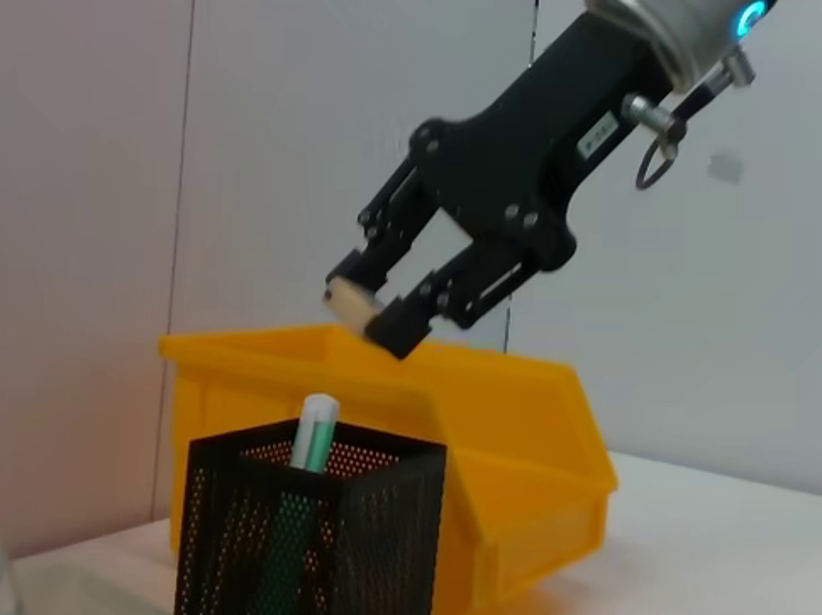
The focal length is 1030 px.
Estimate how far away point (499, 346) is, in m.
0.99
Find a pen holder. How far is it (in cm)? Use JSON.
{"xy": [304, 558], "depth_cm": 36.0}
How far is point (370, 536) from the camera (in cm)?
37.0
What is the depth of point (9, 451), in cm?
56.0
